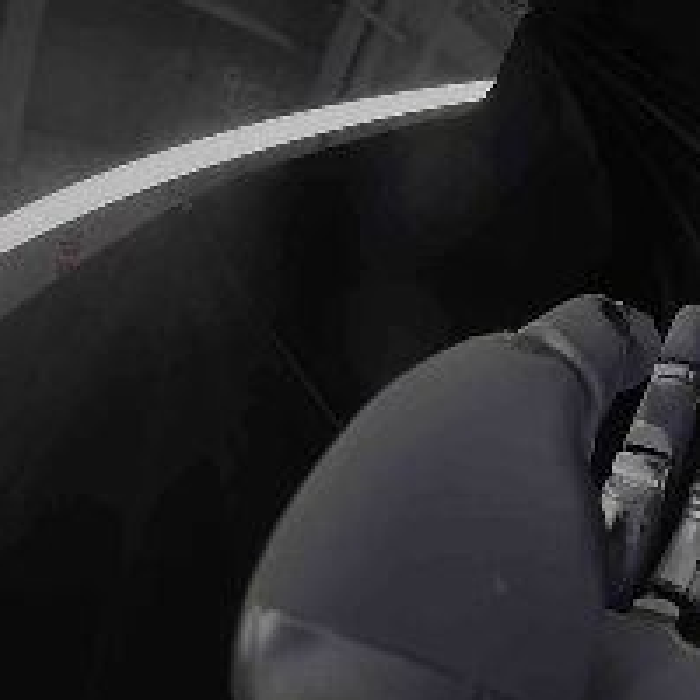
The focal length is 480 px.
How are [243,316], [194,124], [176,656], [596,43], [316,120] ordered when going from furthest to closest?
[194,124] → [316,120] → [596,43] → [243,316] → [176,656]

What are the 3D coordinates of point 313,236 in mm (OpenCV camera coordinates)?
(-77, -177, 969)

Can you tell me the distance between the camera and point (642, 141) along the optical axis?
3.309ft

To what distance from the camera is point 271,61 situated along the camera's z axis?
226.5 cm

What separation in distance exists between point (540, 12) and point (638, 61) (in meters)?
0.36

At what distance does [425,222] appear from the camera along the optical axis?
102.8 centimetres

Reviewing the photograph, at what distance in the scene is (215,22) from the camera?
204.0 centimetres

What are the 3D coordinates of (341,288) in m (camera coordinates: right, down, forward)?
(-0.017, -0.088, 0.889)

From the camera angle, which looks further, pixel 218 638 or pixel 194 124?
pixel 194 124

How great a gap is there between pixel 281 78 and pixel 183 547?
7.079 feet

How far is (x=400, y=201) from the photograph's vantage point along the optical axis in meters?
1.06

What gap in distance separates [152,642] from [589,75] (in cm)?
141.3

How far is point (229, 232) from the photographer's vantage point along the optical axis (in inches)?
37.66

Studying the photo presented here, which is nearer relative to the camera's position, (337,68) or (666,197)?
(666,197)

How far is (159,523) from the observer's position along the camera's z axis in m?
0.61

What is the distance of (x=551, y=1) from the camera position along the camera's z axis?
4.087ft

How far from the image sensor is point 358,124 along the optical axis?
1874 millimetres

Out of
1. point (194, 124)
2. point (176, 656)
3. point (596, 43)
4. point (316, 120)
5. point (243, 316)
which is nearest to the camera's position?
point (176, 656)

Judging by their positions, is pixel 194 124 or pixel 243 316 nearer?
pixel 243 316

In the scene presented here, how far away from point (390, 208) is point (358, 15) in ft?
5.37

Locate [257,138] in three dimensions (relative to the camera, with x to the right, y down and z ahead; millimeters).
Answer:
(-343, -565, 1635)

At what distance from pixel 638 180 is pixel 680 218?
0.13 metres

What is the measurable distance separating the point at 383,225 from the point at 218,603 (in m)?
0.67
